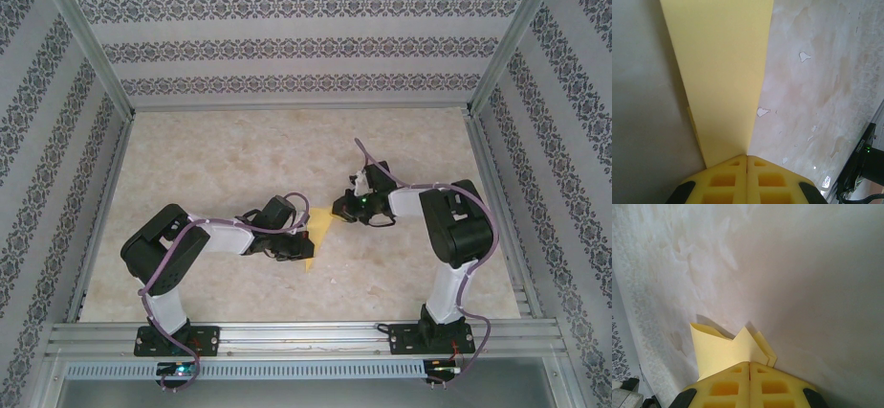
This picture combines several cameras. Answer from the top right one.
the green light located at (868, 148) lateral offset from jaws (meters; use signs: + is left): -0.240
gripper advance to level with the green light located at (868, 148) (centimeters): 18.5
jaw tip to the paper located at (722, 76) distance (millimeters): 52
